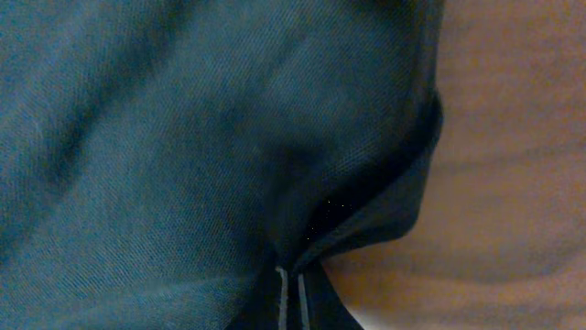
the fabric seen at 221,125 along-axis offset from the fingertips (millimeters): 40
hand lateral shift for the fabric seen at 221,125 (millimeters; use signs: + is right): -27
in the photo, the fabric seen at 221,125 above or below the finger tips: above
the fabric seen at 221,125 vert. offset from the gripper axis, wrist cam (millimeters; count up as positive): 37
